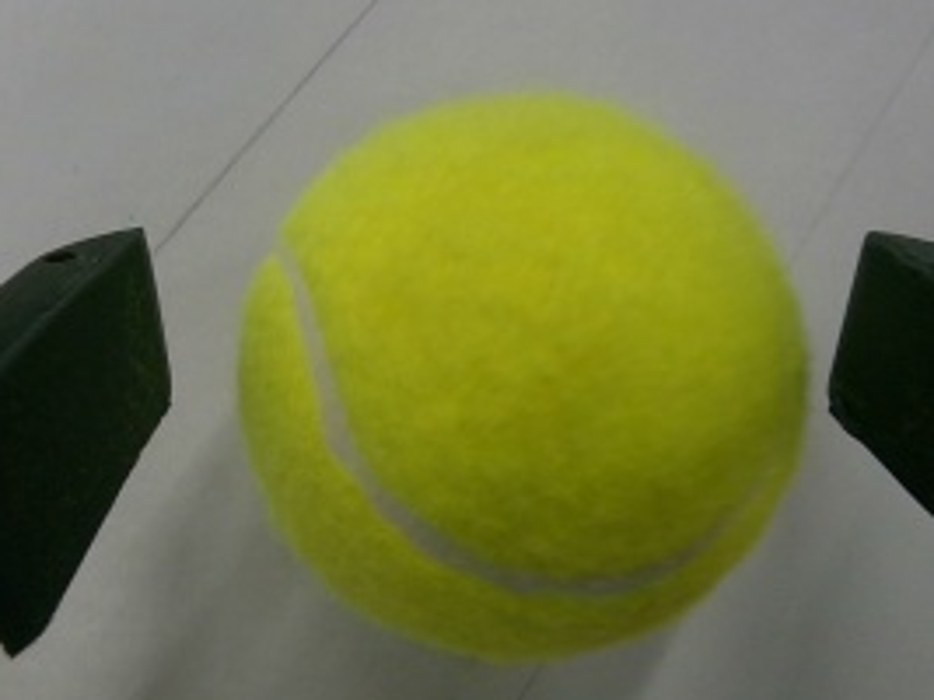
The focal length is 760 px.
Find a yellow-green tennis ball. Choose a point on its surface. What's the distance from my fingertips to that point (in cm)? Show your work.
Where the fingertips would meet: at (484, 299), depth: about 10.8 cm
Yellow-green tennis ball: at (526, 355), depth: about 6.3 cm
Ahead = object depth - fingertip depth = 6.3 - 10.8 = -4.5 cm
Right of the fingertips: about 0.2 cm
Down from the fingertips: about 0.7 cm
Distance = sqrt(ahead^2 + right^2 + down^2) = sqrt((-4.5)^2 + 0.2^2 + 0.7^2) = 4.6 cm
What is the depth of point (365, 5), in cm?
14.4
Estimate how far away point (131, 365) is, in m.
0.09
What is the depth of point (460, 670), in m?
0.12
